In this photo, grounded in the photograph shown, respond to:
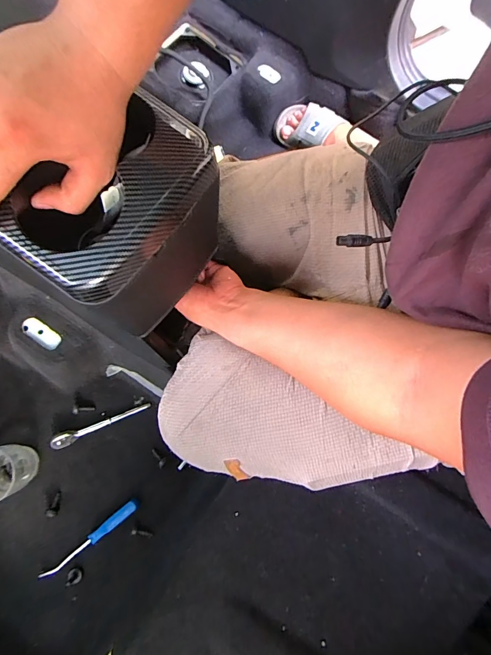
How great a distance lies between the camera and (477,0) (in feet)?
2.354

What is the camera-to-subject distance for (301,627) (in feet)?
1.475

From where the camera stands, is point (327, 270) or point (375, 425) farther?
point (327, 270)

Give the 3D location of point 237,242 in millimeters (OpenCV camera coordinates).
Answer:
(-13, -130, 536)

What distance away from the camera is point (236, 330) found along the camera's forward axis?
16.49 inches

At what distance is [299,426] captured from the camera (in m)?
0.392

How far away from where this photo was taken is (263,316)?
1.311ft

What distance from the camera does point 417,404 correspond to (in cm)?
26.7

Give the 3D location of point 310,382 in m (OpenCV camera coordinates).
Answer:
(0.065, 0.056, 0.355)

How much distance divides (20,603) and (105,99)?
79.9 centimetres

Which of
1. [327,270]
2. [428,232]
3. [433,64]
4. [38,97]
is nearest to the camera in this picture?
[38,97]

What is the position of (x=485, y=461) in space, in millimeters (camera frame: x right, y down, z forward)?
(139, 77, 203)

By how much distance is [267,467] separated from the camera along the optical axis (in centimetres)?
41.7

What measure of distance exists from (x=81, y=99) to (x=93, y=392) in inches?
22.78

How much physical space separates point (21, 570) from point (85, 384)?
33.9 cm

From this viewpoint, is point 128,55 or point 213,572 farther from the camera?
point 213,572

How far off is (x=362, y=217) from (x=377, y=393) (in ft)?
0.789

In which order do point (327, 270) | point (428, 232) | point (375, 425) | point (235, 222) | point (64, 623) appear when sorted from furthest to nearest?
point (64, 623) → point (235, 222) → point (327, 270) → point (375, 425) → point (428, 232)

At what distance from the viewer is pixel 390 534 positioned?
474 millimetres

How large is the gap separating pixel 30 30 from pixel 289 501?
0.543 m

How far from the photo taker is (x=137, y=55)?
24.5 cm

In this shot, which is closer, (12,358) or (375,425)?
(375,425)

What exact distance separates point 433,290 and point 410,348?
5.2 centimetres
